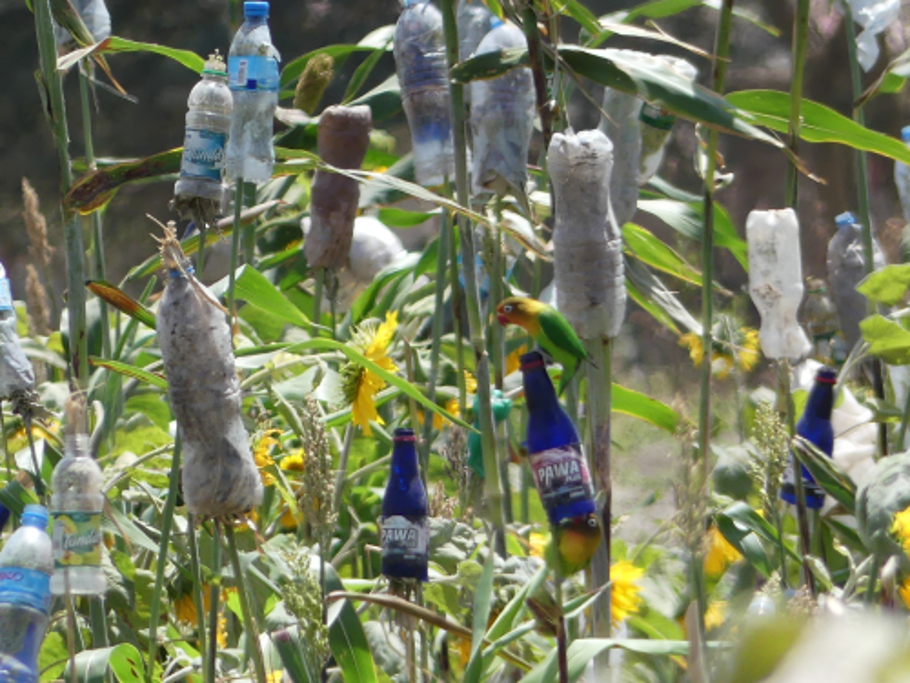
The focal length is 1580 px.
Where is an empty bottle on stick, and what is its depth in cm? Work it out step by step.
Position in the image: (77, 514)
Edge pixels: (75, 399), (79, 594)
Apparent size = sqrt((79 - 75)**2 + (594 - 399)**2) = 195 px
Physical size ~ 22.8 cm
Distance = focal length * physical size / apparent size = 1580 * 22.8 / 195 = 184.7 cm
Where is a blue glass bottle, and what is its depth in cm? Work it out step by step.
Position in the image: (554, 447)
Edge pixels: (528, 354), (572, 516)
Apparent size = sqrt((572 - 528)**2 + (516 - 354)**2) = 168 px
Physical size ~ 18.8 cm
Distance = focal length * physical size / apparent size = 1580 * 18.8 / 168 = 176.8 cm
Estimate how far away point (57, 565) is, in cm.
185.1
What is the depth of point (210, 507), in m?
1.76
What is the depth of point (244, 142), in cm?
203.4
